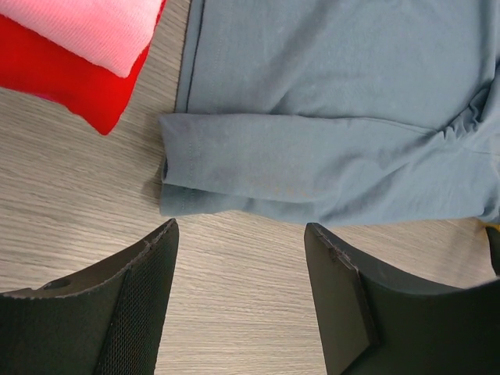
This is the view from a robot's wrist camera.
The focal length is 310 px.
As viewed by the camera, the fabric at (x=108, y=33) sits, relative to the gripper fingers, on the left.
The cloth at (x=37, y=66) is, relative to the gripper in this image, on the left.
